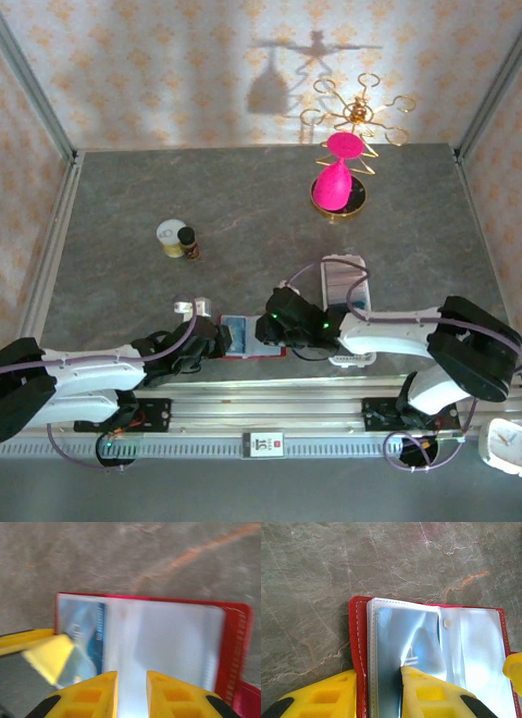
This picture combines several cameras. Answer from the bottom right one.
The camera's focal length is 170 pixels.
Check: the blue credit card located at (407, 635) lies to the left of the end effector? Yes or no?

no

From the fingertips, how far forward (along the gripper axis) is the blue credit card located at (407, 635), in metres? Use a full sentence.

The approach-axis offset between the TCP and the blue credit card located at (407, 635) is 0.014 m.

